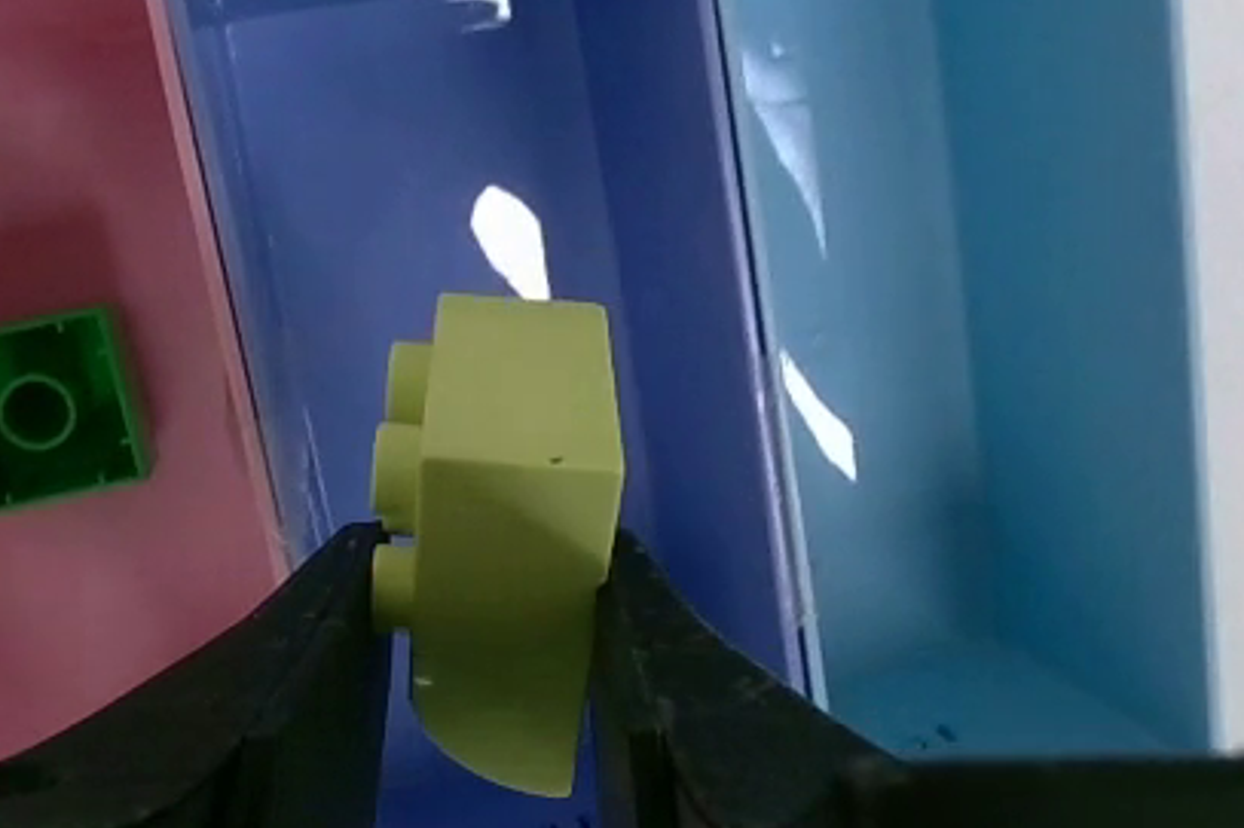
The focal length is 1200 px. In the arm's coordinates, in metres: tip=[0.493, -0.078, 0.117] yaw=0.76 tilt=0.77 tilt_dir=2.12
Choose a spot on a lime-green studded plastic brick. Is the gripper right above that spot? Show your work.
Lime-green studded plastic brick: pixel (499, 450)
Where the gripper would land: (485, 553)
Error right in the picture ≈ -0.003 m
Error up in the picture ≈ 0.018 m
Picture right, in the arm's axes = (cos(yaw), sin(yaw)) = (cos(0.76), sin(0.76)) = (0.725, 0.689)
Picture up, in the arm's axes = (-sin(yaw), cos(yaw)) = (-0.689, 0.725)
Move = error right * picture right + error up * picture up = -0.003 * (0.725, 0.689) + 0.018 * (-0.689, 0.725) = (-0.015, 0.011) m
Goal = tip + move = (0.493, -0.078) + (-0.015, 0.011) = (0.478, -0.067) m
Length of the move = sqrt((-0.015)^2 + 0.011^2) = 0.019 m
Lined up (within 0.02 m)? 0.019 < 0.02, so yes
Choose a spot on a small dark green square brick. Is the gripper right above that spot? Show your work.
Small dark green square brick: pixel (38, 404)
Where the gripper would land: (485, 553)
Error right in the picture ≈ -0.068 m
Error up in the picture ≈ 0.011 m
Picture right, in the arm's axes = (cos(yaw), sin(yaw)) = (cos(0.76), sin(0.76)) = (0.725, 0.689)
Picture up, in the arm's axes = (-sin(yaw), cos(yaw)) = (-0.689, 0.725)
Move = error right * picture right + error up * picture up = -0.068 * (0.725, 0.689) + 0.011 * (-0.689, 0.725) = (-0.057, -0.039) m
Goal = tip + move = (0.493, -0.078) + (-0.057, -0.039) = (0.436, -0.117) m
Length of the move = sqrt((-0.057)^2 + (-0.039)^2) = 0.069 m
Lined up (within 0.02 m)? 0.069 >= 0.02, so no
